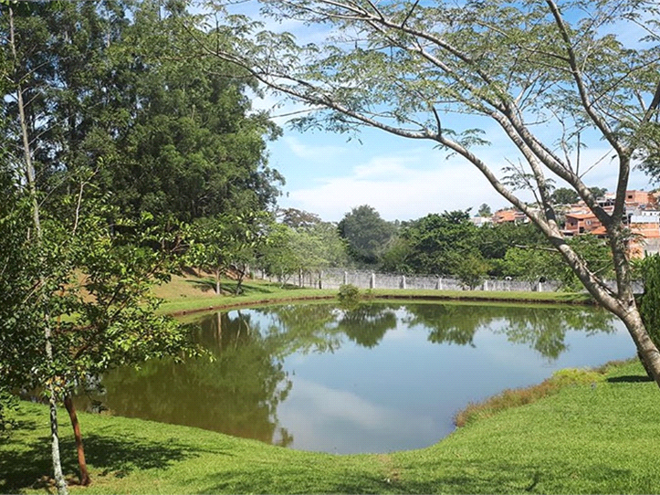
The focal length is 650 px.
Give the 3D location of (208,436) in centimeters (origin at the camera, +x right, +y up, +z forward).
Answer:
(-155, -240, 827)

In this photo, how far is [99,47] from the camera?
2736 cm

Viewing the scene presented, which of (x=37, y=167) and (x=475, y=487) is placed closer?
(x=475, y=487)

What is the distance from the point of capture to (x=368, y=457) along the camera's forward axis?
24.3 feet

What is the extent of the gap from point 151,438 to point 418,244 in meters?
39.1

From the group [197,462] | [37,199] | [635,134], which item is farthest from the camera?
[197,462]

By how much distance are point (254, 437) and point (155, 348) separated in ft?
13.5

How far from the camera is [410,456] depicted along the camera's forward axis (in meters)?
7.23

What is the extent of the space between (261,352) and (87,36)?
55.1 feet

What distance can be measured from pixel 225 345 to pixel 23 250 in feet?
46.4

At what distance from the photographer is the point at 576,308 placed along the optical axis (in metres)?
28.8

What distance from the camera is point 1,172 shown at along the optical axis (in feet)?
14.5

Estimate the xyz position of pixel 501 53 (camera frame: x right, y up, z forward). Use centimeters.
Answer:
(123, 139, 459)

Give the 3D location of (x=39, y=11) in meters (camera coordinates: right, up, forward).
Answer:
(-10.95, 8.91, 24.64)

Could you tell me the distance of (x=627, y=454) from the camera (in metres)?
5.88

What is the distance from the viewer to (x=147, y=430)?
8217mm

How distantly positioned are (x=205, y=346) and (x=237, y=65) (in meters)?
13.0

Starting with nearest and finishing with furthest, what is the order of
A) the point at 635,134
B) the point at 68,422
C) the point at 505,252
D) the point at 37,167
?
the point at 635,134 < the point at 68,422 < the point at 37,167 < the point at 505,252

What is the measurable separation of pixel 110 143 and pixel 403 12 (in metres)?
24.7

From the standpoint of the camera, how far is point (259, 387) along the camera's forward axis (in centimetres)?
1253

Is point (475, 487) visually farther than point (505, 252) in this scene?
No

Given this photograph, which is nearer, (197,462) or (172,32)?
(172,32)

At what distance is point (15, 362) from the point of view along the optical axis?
445 cm
